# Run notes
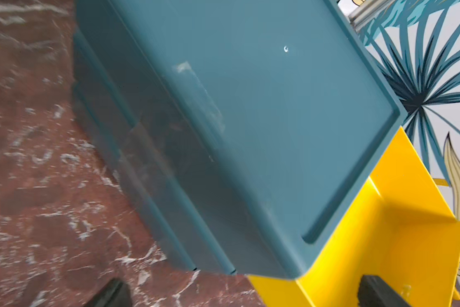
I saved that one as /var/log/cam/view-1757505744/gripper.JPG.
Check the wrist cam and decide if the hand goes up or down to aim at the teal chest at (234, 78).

up

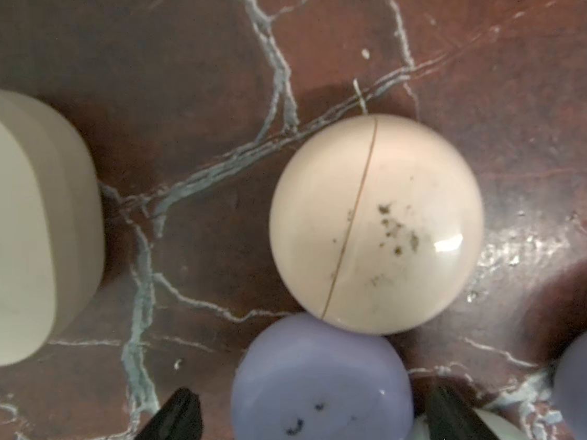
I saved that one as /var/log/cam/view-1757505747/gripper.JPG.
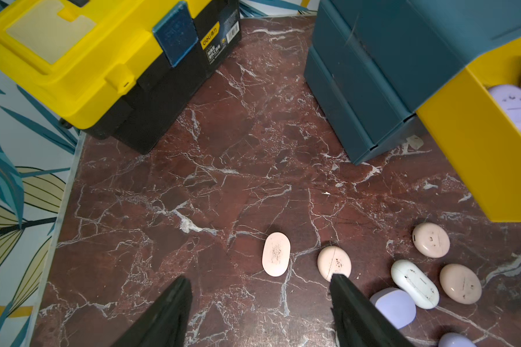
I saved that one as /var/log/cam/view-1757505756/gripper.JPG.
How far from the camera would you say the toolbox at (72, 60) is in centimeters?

about 21.4 centimetres

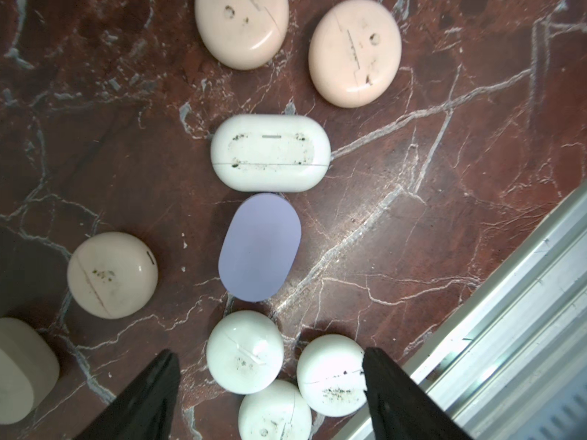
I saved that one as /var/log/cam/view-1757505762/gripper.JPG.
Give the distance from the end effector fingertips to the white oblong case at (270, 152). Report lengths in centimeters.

about 9.0 centimetres

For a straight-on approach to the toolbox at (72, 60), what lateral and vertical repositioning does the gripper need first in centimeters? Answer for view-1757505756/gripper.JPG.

left by 20.7 centimetres, then up by 9.5 centimetres

